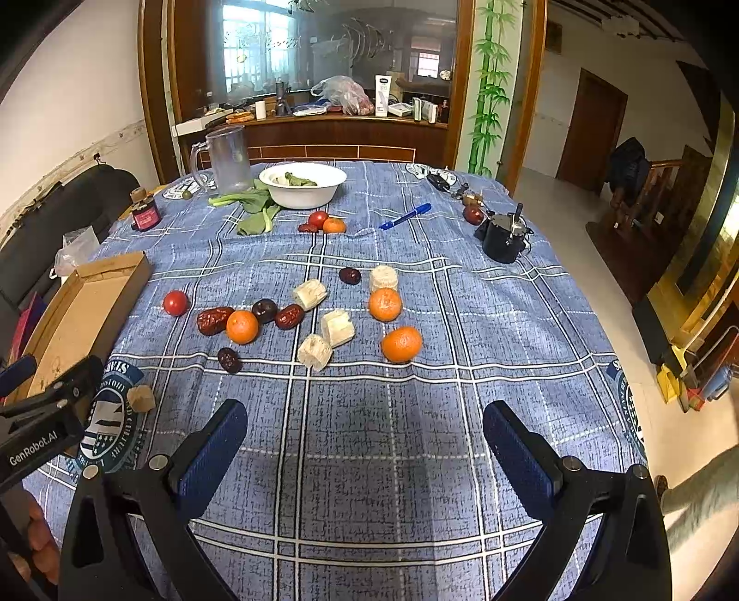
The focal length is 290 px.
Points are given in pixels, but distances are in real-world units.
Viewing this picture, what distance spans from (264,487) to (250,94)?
1.460m

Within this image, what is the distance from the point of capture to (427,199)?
492mm

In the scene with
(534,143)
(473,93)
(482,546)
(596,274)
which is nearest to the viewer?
(482,546)

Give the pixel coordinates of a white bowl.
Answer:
(303, 185)

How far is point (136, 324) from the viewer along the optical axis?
264mm

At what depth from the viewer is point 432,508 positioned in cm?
17.0

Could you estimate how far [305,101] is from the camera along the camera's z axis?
3.103ft

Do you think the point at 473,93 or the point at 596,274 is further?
the point at 596,274

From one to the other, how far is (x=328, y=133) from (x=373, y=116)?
0.171 m

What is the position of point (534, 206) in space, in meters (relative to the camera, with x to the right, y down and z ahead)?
(1.754, -1.162, 2.399)

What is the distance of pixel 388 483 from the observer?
18.5 centimetres

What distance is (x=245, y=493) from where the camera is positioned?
0.564 feet

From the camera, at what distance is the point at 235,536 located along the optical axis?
0.481 ft

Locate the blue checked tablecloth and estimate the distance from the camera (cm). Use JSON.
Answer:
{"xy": [393, 439], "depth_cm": 20.9}

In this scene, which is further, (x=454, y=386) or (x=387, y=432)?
(x=454, y=386)

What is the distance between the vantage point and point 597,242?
2.030m

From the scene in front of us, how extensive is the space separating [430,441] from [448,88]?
1.174m

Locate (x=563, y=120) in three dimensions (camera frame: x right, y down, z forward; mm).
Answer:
(2901, -2891, 2594)

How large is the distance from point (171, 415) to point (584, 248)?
2902mm
